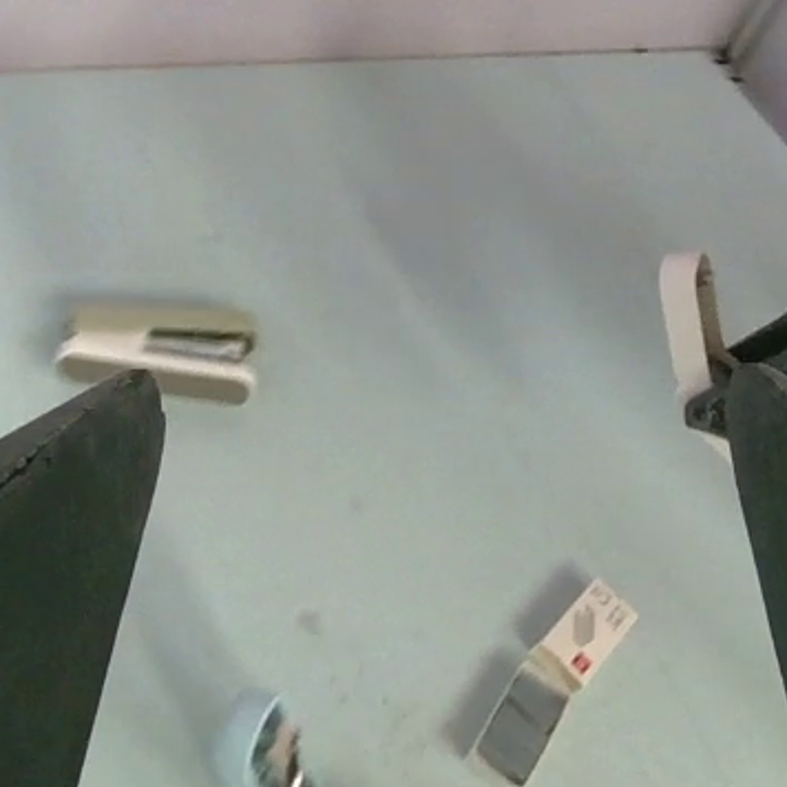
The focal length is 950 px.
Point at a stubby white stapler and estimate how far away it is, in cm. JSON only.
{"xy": [189, 343], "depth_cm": 53.1}
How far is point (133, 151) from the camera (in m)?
0.648
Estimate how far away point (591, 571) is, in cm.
54.1
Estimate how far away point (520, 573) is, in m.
0.525
